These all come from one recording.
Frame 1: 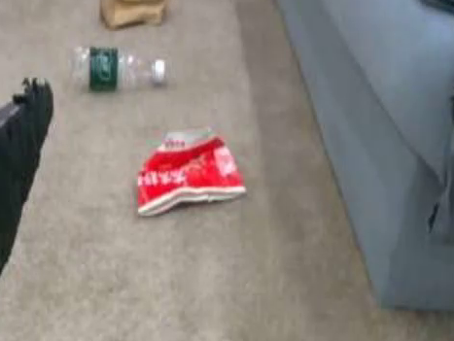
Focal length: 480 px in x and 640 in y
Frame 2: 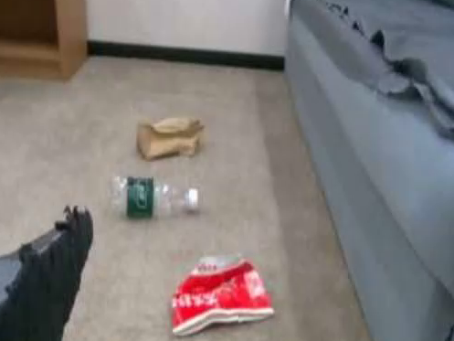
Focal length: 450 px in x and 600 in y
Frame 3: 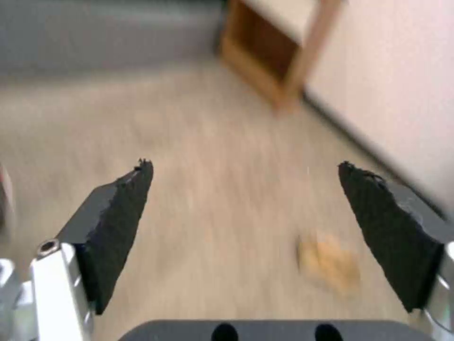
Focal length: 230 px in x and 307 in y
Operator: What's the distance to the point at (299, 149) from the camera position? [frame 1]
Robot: ~86 centimeters
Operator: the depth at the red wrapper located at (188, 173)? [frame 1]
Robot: ~73 centimeters
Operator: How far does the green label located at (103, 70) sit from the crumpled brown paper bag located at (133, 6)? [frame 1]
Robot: ~30 centimeters
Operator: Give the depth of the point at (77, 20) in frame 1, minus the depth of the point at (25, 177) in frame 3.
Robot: 67 centimeters
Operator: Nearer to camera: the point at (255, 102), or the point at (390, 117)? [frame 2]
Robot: the point at (390, 117)
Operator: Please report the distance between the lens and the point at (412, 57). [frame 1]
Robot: ~49 centimeters
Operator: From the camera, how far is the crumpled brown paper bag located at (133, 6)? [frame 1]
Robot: ~114 centimeters
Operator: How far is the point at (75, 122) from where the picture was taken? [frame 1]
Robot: ~84 centimeters
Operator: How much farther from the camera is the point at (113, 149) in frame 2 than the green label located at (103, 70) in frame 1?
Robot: 30 centimeters
